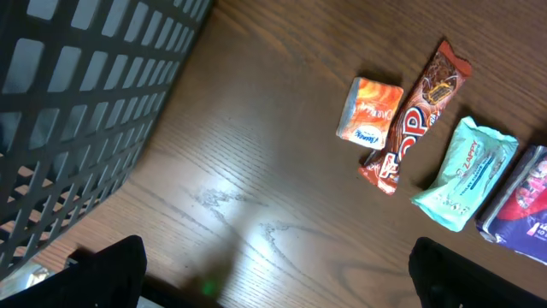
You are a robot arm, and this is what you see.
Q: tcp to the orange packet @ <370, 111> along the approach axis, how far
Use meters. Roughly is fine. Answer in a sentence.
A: Along where the gripper points, the separation between its tips and the orange packet @ <370, 111> is 0.23 m.
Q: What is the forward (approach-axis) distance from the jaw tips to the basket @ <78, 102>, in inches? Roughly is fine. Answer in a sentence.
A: Ignoring sideways offset, the basket @ <78, 102> is ahead of the fingertips along the tool axis by 4 in.
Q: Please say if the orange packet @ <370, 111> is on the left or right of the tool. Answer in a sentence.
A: Measured against the claw, the orange packet @ <370, 111> lies right.
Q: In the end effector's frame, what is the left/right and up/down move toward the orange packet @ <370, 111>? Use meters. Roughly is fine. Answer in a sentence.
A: The sideways and vertical offset from the gripper's axis to the orange packet @ <370, 111> is 0.11 m to the right and 0.02 m down.
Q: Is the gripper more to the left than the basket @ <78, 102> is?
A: no
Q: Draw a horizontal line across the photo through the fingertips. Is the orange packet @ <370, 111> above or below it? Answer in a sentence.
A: In the photo, the orange packet @ <370, 111> is above the fingertips.
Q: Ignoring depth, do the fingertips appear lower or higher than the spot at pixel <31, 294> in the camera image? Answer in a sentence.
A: The fingertips are higher in the camera image.
